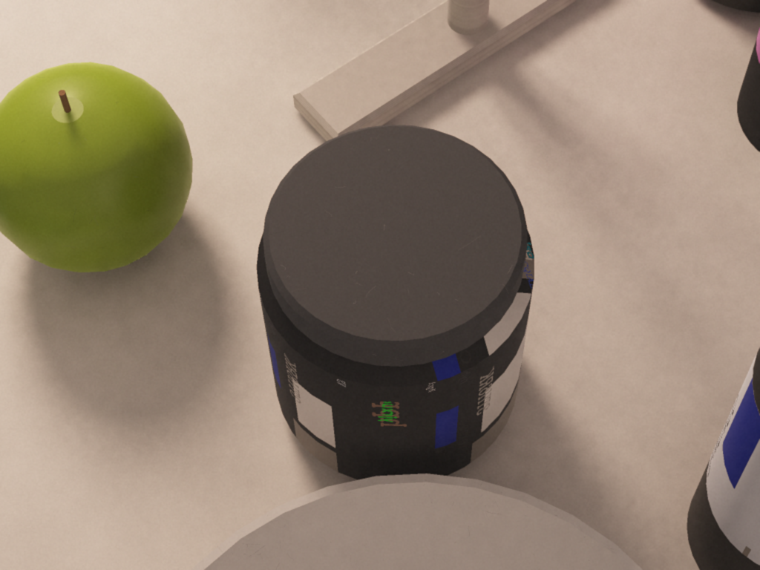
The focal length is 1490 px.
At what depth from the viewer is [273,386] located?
555 mm

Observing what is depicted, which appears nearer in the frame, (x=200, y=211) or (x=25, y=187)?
(x=25, y=187)

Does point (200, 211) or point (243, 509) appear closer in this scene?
point (243, 509)

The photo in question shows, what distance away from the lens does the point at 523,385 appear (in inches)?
21.78

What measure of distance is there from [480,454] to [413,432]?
2.02 inches

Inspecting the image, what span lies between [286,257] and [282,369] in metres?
0.051

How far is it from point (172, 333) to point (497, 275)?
0.162m

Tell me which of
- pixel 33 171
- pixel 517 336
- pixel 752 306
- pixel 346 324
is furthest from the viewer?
pixel 752 306

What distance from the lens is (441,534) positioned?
1.644 ft

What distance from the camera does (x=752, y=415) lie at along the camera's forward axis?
427mm

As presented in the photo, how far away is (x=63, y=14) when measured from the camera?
0.645 m

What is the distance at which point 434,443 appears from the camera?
0.501 m

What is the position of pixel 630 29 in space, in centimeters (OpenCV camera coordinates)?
(10.7, -10.9, 63.6)

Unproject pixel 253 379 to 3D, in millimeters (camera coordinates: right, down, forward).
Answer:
(-47, 35, 556)

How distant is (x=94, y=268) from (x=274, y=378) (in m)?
0.082

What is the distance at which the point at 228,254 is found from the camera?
0.584 meters

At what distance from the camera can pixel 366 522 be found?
49.9 centimetres
